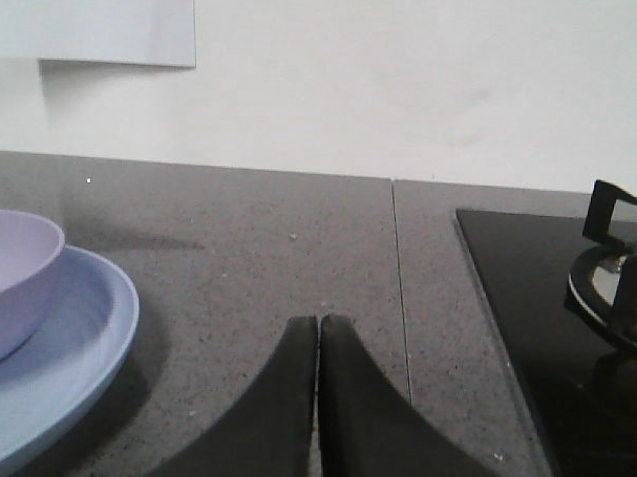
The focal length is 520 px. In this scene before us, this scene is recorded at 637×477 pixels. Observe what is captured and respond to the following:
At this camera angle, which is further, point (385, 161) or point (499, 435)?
point (385, 161)

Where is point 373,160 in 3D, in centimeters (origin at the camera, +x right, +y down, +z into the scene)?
(6.4, -9.1, 60.3)

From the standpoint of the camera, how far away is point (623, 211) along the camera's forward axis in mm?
532

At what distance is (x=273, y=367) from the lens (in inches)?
3.64

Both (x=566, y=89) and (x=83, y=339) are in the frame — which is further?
(x=566, y=89)

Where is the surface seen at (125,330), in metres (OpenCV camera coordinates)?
(-0.099, 0.047, 0.271)

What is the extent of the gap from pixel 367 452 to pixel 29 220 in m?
0.303

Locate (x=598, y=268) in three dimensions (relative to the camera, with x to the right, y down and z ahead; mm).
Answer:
(209, 23, 390)

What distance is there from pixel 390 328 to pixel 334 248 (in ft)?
0.387

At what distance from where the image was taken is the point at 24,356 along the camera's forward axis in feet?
0.904

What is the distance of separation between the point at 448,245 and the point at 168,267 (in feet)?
0.752

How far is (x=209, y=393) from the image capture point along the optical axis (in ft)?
0.876

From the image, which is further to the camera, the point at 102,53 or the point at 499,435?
the point at 102,53

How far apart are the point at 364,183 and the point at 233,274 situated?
249mm

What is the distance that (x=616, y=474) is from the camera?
225mm

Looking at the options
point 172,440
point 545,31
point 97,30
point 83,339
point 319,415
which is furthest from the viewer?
point 97,30

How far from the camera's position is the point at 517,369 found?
29.0 cm

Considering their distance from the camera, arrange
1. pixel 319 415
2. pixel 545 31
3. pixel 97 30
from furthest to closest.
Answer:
1. pixel 97 30
2. pixel 545 31
3. pixel 319 415

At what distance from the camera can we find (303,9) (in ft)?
1.789

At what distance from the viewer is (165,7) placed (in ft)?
1.817

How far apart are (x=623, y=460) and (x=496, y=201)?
1.147 feet

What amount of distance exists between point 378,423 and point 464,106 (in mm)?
542

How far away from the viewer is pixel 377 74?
56.4 centimetres
